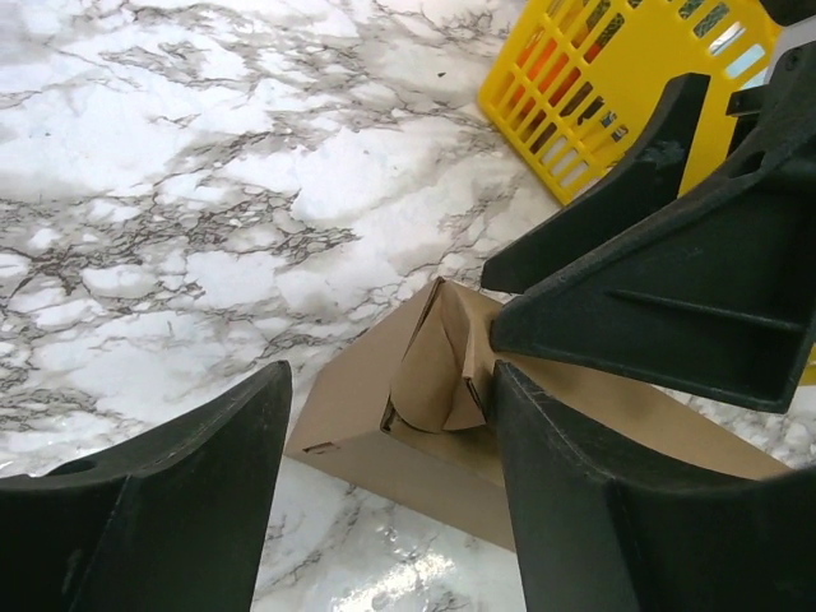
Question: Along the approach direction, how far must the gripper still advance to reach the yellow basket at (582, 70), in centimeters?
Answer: around 31.3 cm

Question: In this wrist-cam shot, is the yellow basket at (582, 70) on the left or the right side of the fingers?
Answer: right

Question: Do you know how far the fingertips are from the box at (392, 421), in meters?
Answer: around 0.021 m

